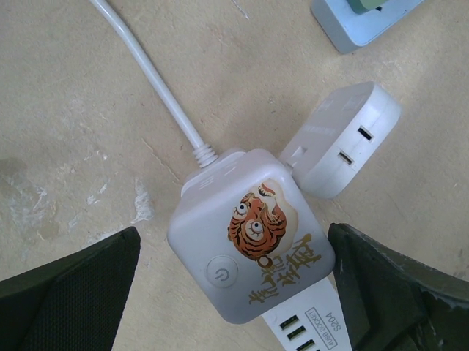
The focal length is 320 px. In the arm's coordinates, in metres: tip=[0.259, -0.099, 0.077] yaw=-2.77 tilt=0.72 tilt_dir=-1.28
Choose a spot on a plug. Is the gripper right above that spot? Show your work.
Plug: pixel (249, 243)
Spot straight below the gripper: (238, 229)
Offset right in the picture ≈ 0.004 m
Offset up in the picture ≈ 0.002 m
Picture right, in the arm's axes = (cos(yaw), sin(yaw)) = (cos(-2.77), sin(-2.77)) = (-0.932, -0.363)
Picture up, in the arm's axes = (-sin(yaw), cos(yaw)) = (0.363, -0.932)
Move = offset right * picture right + offset up * picture up = 0.004 * (-0.932, -0.363) + 0.002 * (0.363, -0.932) = (-0.003, -0.003) m
New position = tip + move = (0.259, -0.099) + (-0.003, -0.003) = (0.256, -0.102) m
Length of the move = sqrt((-0.003)^2 + (-0.003)^2) = 0.004 m
Lined up (within 0.02 m)? 0.004 < 0.02, so yes
